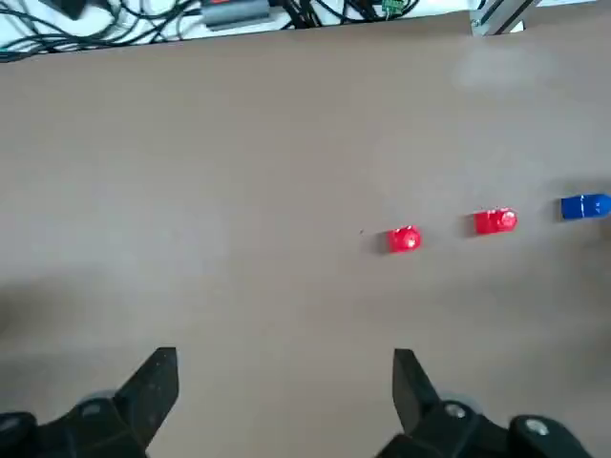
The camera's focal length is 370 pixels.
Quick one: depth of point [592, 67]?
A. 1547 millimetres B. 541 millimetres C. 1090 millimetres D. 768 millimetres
B
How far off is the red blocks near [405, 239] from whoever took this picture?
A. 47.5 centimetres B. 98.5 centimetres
A
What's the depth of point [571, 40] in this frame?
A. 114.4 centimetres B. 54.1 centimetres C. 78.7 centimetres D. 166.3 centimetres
B
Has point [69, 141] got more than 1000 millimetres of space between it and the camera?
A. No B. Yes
A
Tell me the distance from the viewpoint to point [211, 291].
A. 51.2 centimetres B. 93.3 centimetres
A
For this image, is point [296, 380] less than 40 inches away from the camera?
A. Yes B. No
A
